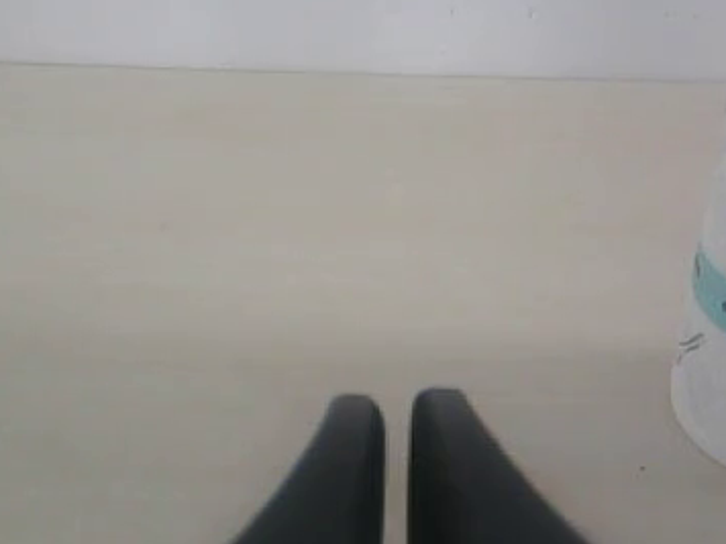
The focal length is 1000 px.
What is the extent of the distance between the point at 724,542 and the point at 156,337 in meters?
0.242

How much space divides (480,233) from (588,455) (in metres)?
0.164

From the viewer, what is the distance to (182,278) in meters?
0.478

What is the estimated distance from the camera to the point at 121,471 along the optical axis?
0.373m

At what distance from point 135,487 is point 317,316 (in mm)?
120

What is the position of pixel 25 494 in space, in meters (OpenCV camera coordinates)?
(-0.119, 0.078, 0.363)

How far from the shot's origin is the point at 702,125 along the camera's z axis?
634 millimetres

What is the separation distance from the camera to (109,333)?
0.441 m

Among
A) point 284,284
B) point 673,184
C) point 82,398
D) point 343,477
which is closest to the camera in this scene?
point 343,477

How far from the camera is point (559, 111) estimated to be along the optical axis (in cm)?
64.7

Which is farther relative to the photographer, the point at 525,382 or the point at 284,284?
the point at 284,284

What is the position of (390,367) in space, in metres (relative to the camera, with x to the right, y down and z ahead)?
(0.012, 0.040, 0.424)

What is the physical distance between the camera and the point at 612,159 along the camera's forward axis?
59.0cm

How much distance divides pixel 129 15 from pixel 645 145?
13.64 inches

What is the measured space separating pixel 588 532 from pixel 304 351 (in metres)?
0.143

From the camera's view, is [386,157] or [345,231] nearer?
[345,231]

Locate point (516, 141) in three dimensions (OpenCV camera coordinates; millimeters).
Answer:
(94, -80, 608)

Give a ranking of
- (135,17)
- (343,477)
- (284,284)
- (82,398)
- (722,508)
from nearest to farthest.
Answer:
1. (343,477)
2. (722,508)
3. (82,398)
4. (284,284)
5. (135,17)

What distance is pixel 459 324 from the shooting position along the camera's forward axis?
0.451 m

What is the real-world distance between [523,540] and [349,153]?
1.696 ft

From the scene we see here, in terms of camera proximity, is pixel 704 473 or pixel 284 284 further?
pixel 284 284

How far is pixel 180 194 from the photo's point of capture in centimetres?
54.5

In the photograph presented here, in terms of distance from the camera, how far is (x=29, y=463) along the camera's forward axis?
37.5cm
